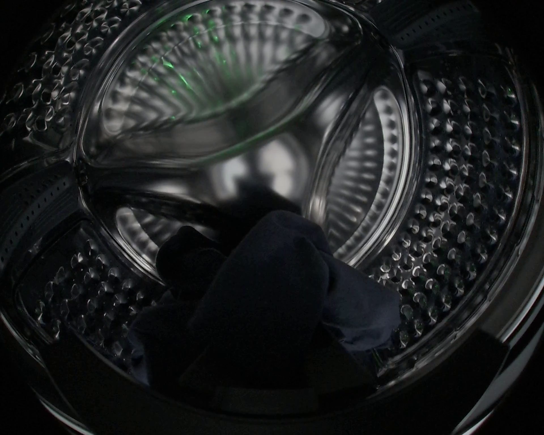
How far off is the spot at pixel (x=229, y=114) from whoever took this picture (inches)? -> I'd say 4.0 inches.
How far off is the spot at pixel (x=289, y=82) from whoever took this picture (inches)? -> I'd say 3.6 inches.
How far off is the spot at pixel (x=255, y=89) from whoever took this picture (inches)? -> I'd say 3.6 inches.
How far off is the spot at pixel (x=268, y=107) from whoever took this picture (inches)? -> I'd say 4.0 inches.
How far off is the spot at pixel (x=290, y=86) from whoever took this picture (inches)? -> I'd say 3.7 inches.
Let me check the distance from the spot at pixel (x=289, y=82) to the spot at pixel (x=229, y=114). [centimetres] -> That's roughly 5.6 centimetres.
